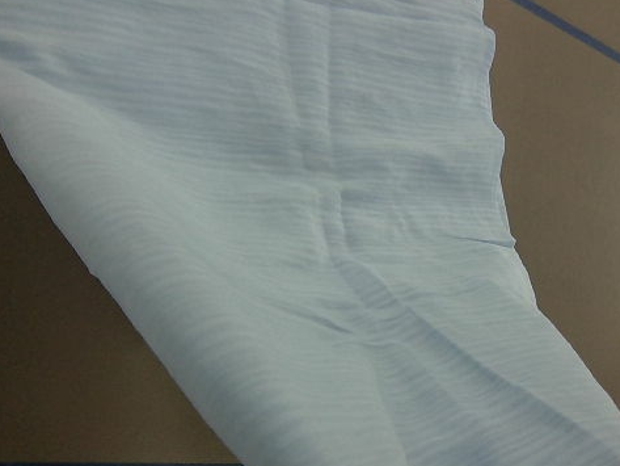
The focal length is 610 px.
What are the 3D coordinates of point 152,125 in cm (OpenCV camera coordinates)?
(-8.7, -6.0, 34.8)

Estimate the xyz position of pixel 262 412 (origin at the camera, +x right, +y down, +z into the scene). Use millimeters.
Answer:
(-19, 72, 244)

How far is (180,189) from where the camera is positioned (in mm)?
346

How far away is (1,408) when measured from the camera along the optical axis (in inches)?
12.17

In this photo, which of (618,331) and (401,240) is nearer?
(401,240)

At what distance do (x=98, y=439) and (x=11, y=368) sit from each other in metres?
0.058

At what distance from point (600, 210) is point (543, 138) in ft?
0.322

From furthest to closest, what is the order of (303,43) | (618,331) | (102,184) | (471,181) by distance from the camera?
(618,331), (471,181), (303,43), (102,184)

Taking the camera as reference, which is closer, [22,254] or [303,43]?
[22,254]

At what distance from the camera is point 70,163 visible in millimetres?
293

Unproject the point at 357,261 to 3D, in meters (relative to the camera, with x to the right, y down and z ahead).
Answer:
(0.031, 0.019, 0.395)

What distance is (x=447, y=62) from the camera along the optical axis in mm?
468

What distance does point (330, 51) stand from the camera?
1.362ft

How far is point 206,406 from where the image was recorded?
0.251 metres

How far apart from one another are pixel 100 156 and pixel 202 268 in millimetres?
78

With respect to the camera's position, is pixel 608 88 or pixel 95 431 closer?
pixel 95 431

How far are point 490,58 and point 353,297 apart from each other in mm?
246

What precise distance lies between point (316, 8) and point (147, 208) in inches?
7.81

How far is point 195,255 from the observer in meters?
0.302

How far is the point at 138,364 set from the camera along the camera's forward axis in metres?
0.341

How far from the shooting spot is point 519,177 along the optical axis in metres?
0.500

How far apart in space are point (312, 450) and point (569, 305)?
1.183 feet

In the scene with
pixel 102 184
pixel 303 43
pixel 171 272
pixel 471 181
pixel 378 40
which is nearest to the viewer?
pixel 171 272
